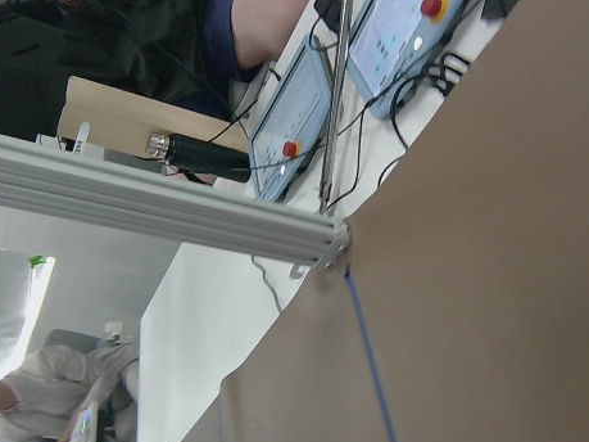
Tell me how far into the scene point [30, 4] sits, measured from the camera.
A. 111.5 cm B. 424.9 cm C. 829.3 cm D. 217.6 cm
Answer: A.
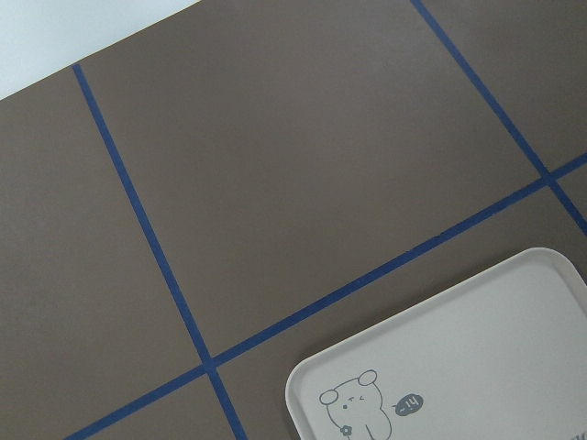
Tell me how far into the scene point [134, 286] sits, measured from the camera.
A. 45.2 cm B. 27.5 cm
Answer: A.
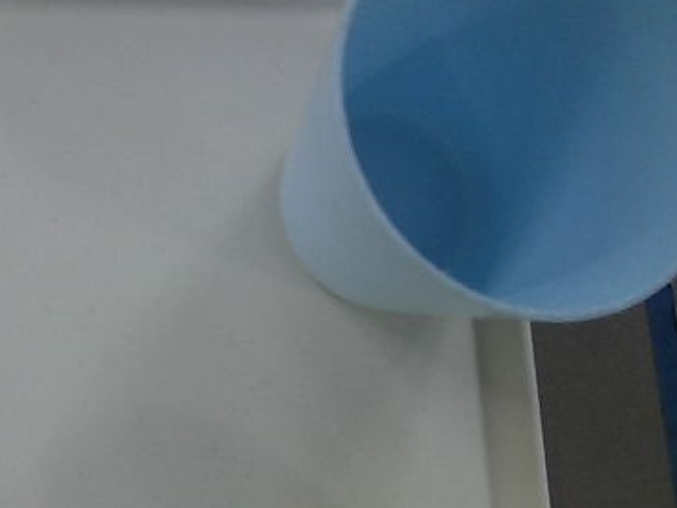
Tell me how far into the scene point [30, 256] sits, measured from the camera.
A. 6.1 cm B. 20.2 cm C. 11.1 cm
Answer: B.
